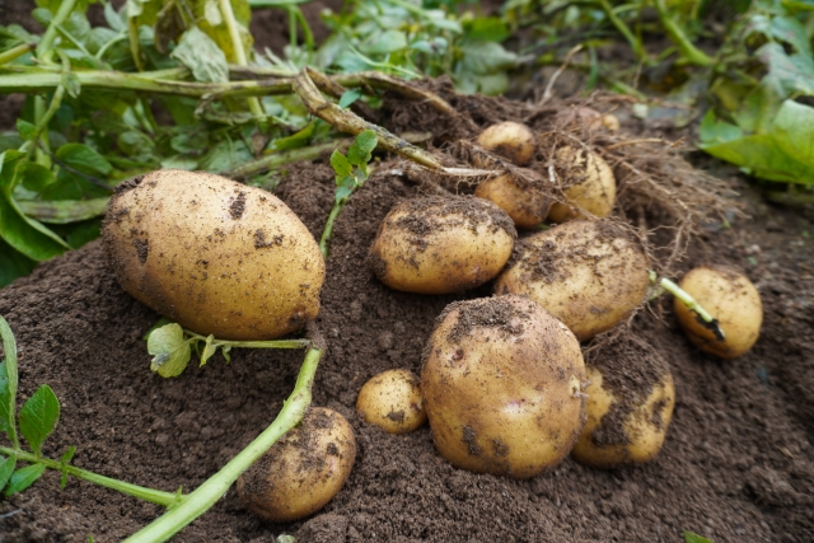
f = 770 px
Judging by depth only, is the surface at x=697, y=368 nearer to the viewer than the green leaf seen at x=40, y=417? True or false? False.
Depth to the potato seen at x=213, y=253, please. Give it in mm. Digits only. 358
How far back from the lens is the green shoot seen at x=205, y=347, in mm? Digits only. 362
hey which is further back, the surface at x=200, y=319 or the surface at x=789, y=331 surface at x=789, y=331
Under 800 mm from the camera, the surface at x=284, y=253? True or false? True.
